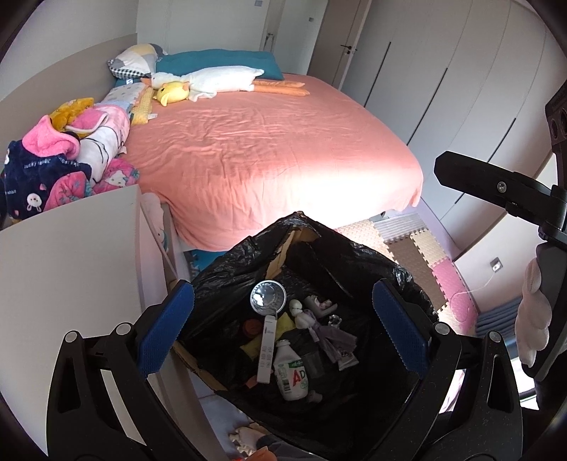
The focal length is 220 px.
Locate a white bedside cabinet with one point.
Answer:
(71, 269)

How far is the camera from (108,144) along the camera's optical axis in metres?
0.496

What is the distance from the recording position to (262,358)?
14.71 inches

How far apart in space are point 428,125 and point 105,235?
2172mm

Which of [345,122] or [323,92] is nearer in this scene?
[345,122]

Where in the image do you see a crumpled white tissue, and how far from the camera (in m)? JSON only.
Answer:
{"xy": [301, 317], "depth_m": 0.450}

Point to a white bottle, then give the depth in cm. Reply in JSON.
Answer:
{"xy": [292, 376], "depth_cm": 37.3}

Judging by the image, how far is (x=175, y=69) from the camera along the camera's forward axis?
1.099 meters

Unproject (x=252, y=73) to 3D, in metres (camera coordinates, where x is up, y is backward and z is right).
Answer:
(1.001, -1.171, -0.215)

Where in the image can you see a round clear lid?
(268,297)

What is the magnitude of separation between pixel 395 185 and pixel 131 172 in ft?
4.019

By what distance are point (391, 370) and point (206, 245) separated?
79.2 centimetres

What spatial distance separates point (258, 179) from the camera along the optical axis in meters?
0.776

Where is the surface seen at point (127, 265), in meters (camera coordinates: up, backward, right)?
(-0.044, -0.197, -0.178)

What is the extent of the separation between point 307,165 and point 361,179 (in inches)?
11.48

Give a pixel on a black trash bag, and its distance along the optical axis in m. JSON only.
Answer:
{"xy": [244, 259], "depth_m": 0.354}

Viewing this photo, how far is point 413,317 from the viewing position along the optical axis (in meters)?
0.071

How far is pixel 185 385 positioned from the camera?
21.5cm

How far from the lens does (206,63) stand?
1183 millimetres

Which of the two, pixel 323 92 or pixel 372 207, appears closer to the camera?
pixel 372 207

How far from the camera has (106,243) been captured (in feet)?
0.665

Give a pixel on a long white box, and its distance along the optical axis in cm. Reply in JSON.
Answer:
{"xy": [266, 349], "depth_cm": 38.6}

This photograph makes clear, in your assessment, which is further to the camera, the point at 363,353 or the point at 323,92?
the point at 323,92
